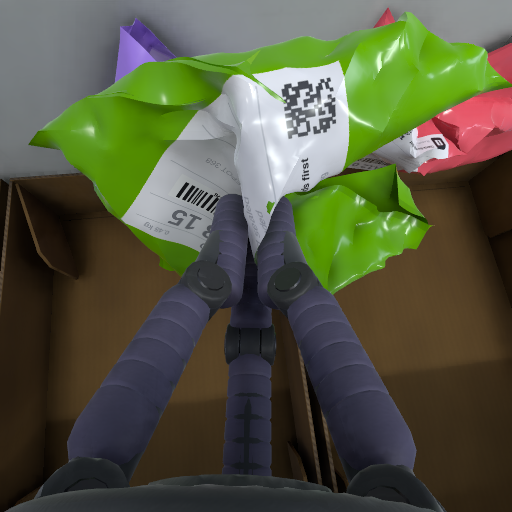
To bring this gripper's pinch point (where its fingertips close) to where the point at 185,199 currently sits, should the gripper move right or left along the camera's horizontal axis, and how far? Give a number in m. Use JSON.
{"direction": "left", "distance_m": 0.030}

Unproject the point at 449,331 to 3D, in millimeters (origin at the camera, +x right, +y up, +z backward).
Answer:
(255, -100, -438)

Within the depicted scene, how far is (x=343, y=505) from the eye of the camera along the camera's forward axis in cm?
3.5

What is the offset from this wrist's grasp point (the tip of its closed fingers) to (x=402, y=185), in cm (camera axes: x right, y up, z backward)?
(7.1, 2.4, -2.8)

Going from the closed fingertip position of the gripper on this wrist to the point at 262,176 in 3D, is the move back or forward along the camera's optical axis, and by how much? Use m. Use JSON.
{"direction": "back", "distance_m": 0.033}

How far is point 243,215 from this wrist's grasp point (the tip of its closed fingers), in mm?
11

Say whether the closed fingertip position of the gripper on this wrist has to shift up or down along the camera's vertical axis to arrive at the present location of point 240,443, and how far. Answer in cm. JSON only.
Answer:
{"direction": "down", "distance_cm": 6.1}

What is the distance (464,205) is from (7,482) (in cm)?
64.0

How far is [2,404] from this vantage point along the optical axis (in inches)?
12.32

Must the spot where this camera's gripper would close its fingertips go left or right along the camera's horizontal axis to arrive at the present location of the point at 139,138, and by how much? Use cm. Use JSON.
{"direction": "left", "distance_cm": 4.1}

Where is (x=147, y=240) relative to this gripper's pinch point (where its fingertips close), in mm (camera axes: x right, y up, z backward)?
(-51, -2, -30)

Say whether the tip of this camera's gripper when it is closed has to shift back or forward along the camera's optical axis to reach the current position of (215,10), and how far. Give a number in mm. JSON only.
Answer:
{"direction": "forward", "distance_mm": 87}

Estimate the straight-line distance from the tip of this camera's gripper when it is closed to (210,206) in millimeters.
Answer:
32

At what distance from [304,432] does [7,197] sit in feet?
1.341

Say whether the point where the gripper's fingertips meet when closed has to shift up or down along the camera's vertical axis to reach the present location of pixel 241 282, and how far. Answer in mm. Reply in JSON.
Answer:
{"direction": "down", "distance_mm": 17}

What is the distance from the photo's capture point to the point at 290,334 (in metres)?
0.362

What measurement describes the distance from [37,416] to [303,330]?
1.353 ft

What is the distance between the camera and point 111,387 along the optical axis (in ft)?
0.207

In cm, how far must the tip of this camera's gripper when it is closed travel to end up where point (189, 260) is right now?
5.8

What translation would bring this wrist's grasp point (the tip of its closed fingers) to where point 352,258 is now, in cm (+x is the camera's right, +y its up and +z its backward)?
(4.9, -1.0, -3.6)
